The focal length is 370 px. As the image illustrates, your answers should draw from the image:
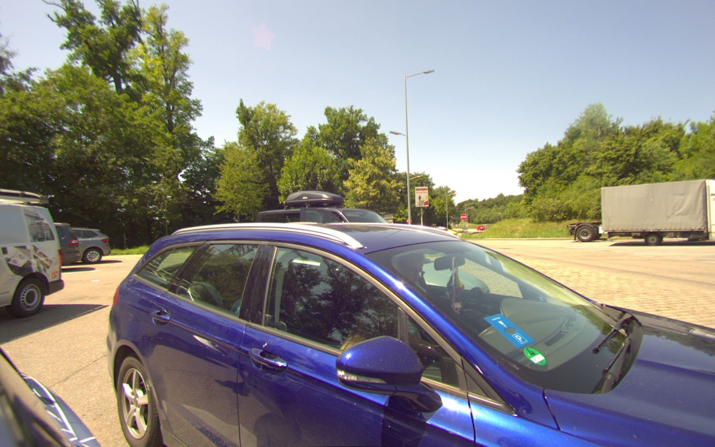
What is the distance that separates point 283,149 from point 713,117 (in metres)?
46.0

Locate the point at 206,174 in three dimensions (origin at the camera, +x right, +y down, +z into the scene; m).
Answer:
(-15.74, -4.98, 40.29)

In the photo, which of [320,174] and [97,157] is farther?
[320,174]

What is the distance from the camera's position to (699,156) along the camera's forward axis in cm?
3416

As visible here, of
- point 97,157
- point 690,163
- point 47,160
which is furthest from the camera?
point 690,163

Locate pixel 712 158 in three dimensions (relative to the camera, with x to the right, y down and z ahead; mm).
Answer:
(30038, -5191, 30956)

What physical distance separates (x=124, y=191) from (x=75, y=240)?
1289 cm

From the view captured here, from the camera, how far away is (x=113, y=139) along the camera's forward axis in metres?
28.0

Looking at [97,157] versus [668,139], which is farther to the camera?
[668,139]

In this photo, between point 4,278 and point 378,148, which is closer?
point 4,278

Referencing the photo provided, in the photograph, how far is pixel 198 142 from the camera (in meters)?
43.0

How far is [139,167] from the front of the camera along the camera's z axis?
90.7 feet

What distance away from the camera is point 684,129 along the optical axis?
1516 inches

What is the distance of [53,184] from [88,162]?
2685 millimetres

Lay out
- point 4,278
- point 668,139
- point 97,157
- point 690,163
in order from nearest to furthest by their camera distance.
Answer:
point 4,278, point 97,157, point 690,163, point 668,139

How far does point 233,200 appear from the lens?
32407 millimetres

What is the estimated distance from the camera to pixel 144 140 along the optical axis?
28.6m

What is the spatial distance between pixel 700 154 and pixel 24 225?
46.9m

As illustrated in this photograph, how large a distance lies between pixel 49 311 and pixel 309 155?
103 feet

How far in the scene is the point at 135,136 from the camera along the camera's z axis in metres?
28.7

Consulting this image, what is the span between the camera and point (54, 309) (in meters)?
6.94

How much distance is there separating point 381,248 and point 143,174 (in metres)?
29.0

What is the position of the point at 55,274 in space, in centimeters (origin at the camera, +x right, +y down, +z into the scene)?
(-558, 96, 699)
